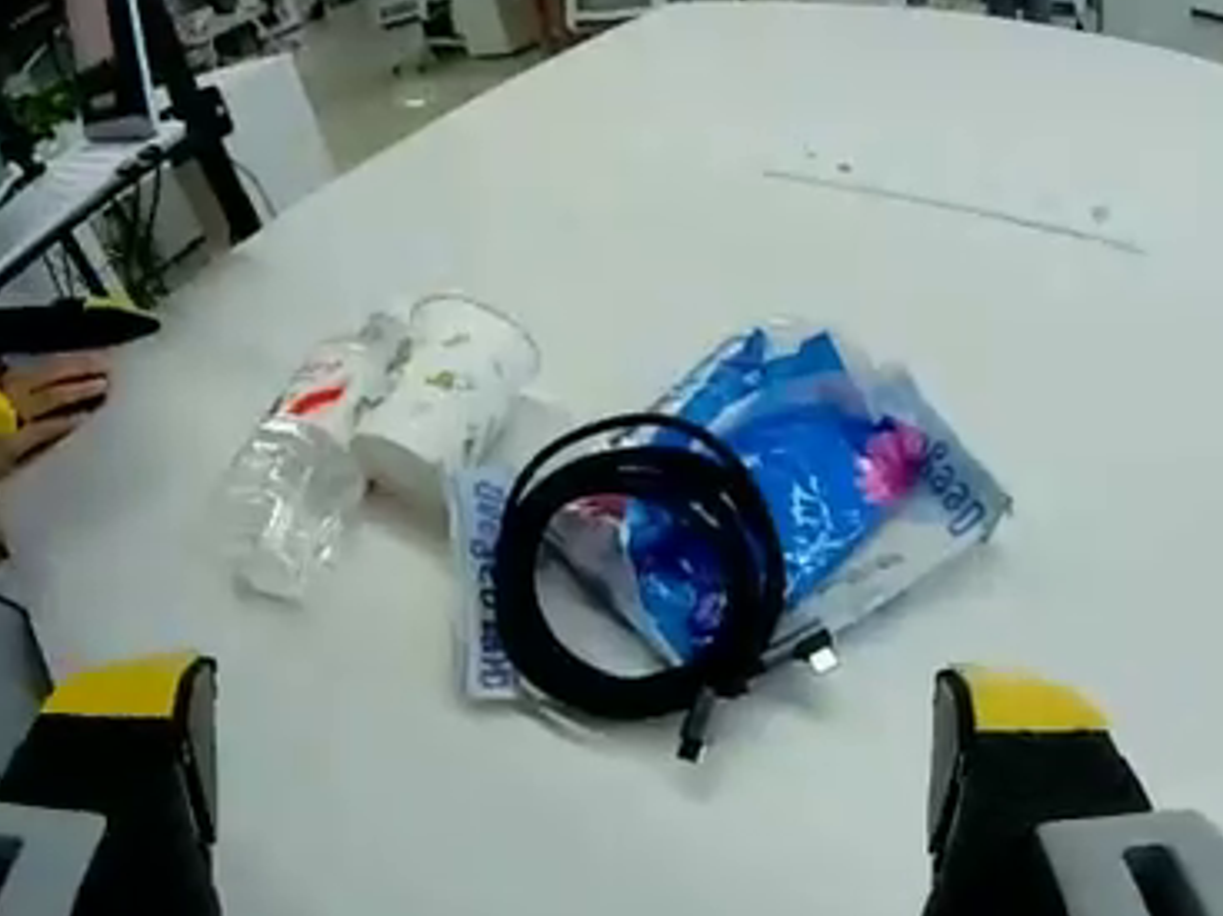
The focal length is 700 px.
the white paper cup width estimate: 5 centimetres
the white paper cup size along longest axis: 10 centimetres
